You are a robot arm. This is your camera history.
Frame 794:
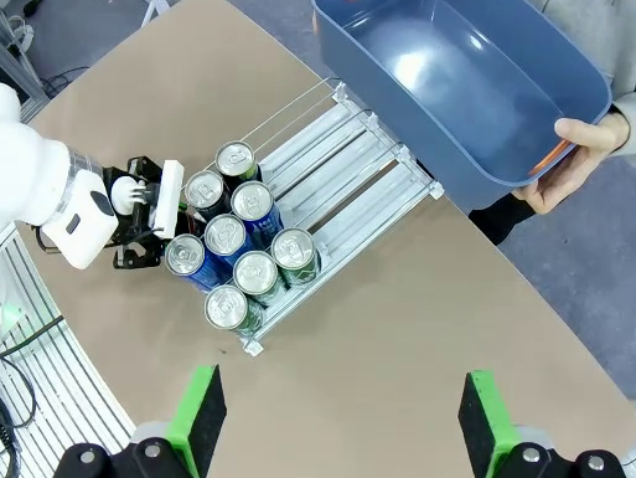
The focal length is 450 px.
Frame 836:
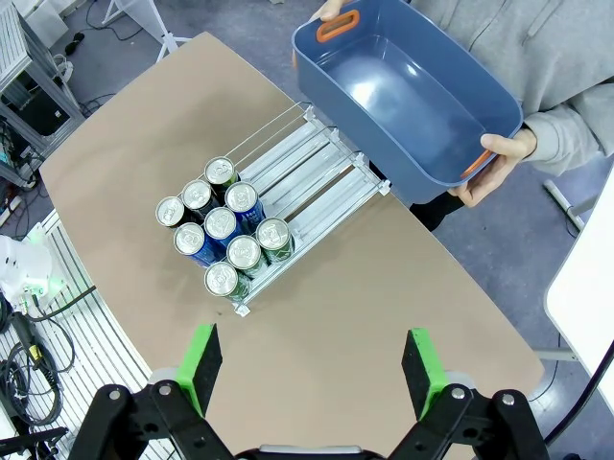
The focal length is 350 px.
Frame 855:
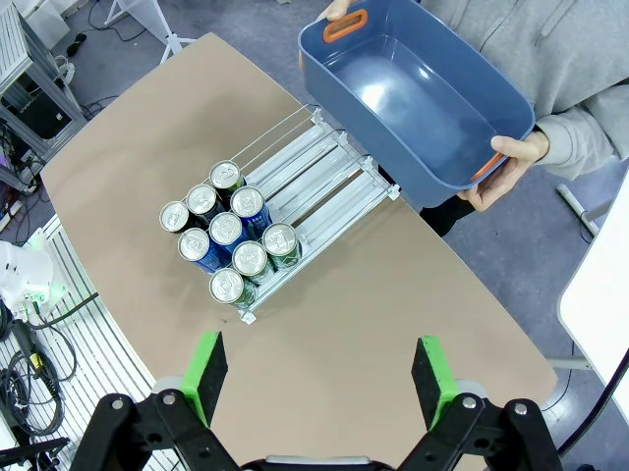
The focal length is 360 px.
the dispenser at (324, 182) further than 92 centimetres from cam no
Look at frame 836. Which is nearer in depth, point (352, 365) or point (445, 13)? point (445, 13)
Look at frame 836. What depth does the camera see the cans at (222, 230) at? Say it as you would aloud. fifty-two centimetres
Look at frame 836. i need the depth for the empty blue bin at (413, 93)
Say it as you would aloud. forty-eight centimetres
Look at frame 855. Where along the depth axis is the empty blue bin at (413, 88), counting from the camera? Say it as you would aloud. forty-nine centimetres
